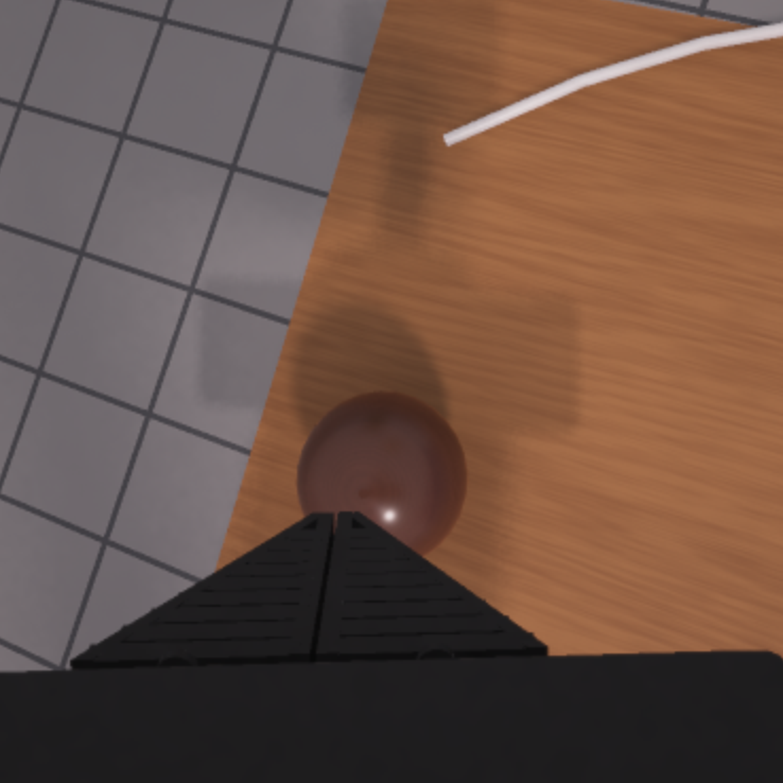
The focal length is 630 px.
Question: What's the approach-axis offset to the ball from the fingertips? In cm, please.
Answer: 4.6 cm

Question: To get my fingers lined up with the ball, which way and how far do I move sideways? In cm, please.
Answer: right 1.1 cm

